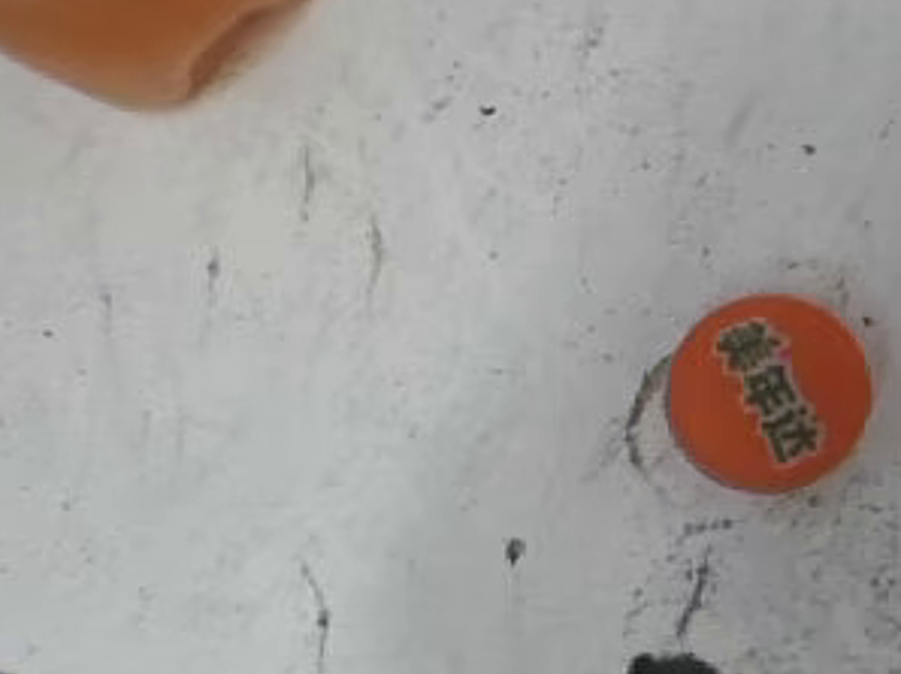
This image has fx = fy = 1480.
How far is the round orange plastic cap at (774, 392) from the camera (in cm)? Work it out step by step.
Physical size ~ 2.9 cm
Edge pixels: (669, 392), (872, 392)
Size in pixels = 872 - 669 = 203 px
Depth = focal length * physical size / size in pixels = 1480 * 2.9 / 203 = 21.1 cm
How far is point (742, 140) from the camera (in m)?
0.230
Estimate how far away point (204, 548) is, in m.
0.251
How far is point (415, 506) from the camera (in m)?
0.242
